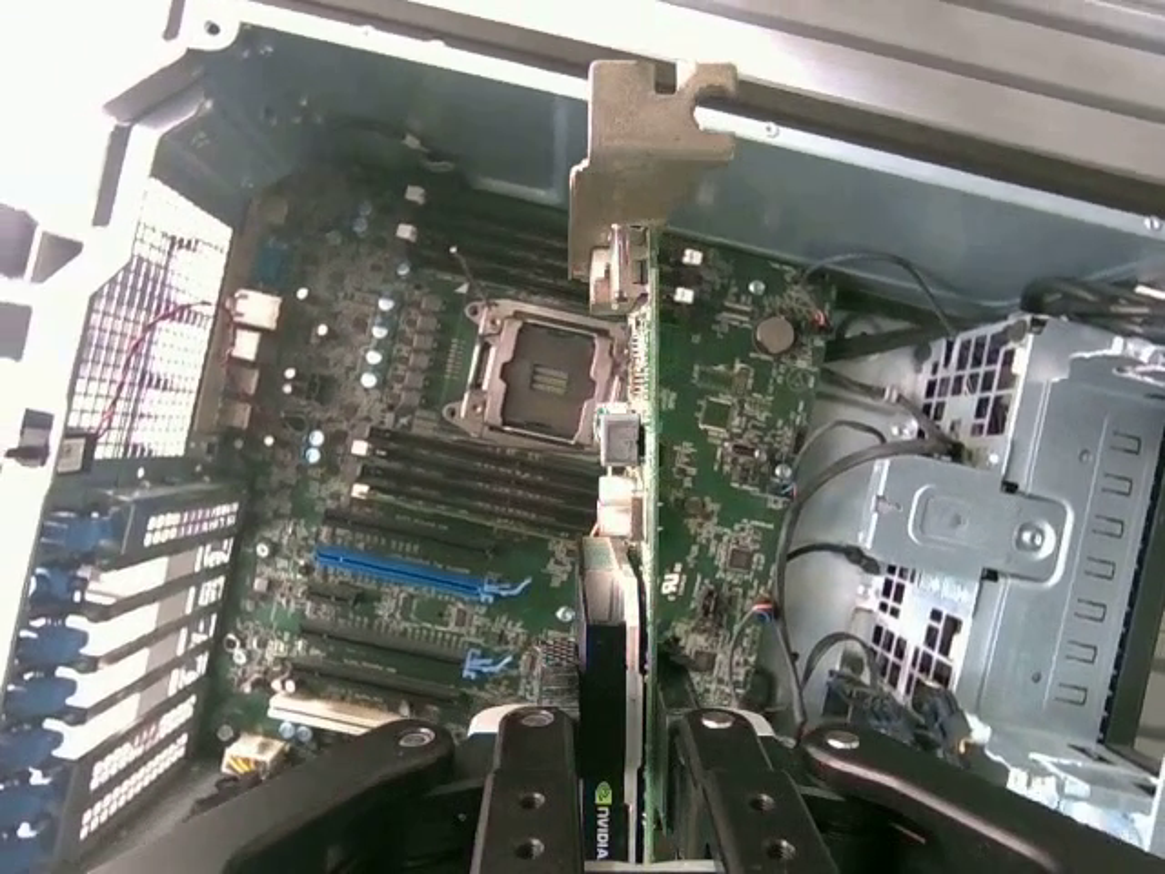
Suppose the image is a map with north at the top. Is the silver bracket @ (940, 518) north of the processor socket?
No.
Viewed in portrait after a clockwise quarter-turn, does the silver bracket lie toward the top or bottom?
Bottom.
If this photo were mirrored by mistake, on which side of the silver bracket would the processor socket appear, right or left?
Right.
